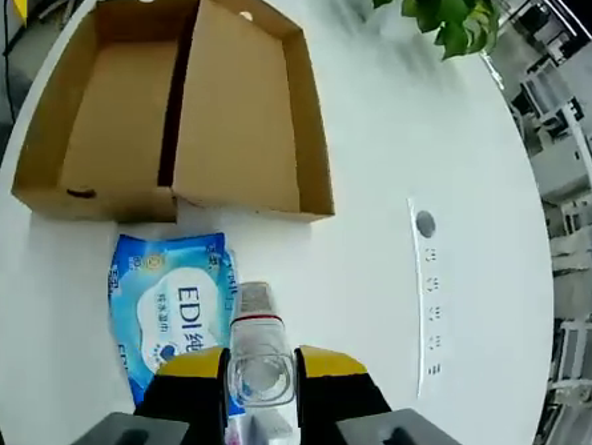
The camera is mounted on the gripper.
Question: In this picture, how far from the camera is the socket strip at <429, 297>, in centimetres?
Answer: 35.4 cm

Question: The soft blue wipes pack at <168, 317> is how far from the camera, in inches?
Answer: 8.3 in

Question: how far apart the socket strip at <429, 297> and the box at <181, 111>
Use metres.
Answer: 0.375 m

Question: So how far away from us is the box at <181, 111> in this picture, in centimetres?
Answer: 21.1 cm

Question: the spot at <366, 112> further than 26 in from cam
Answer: no

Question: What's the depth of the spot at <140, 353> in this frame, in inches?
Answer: 7.6 in

